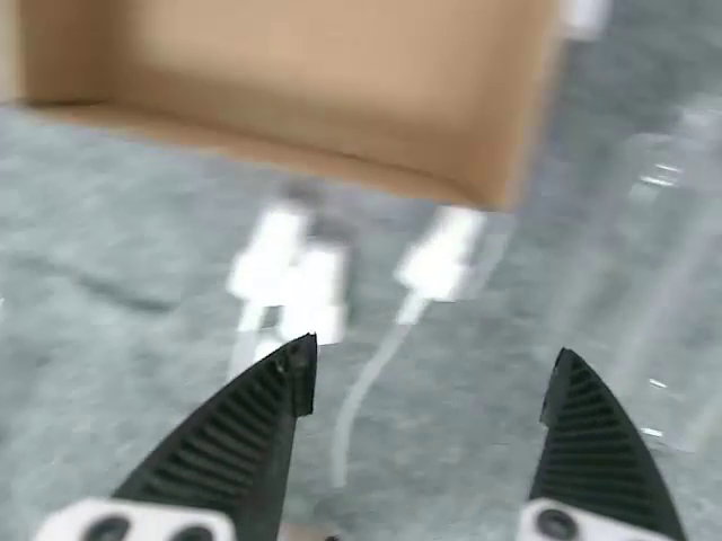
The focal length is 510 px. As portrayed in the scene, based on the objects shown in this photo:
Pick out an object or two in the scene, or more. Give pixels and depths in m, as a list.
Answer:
- cardboard box (339, 91): 0.194 m

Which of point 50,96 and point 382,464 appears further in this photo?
point 382,464

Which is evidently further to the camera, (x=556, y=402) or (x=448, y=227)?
(x=448, y=227)

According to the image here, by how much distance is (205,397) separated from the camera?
9.34 inches

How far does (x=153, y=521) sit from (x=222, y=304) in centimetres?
15.6

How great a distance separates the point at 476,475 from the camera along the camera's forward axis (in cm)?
25.1

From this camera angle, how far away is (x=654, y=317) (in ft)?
0.732

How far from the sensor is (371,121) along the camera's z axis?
19.7cm

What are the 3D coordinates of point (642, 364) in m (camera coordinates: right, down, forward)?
(0.122, 0.042, 0.231)

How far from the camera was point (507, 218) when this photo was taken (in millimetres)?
210

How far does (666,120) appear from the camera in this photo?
0.647 ft

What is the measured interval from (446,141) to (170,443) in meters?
0.150

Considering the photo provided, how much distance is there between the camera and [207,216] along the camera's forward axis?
0.210 metres

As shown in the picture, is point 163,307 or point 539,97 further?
point 163,307

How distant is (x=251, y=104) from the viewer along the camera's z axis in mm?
196

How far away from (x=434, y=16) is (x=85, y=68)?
124mm

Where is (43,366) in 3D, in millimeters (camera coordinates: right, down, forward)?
(-150, 44, 233)

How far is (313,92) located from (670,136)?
0.140m
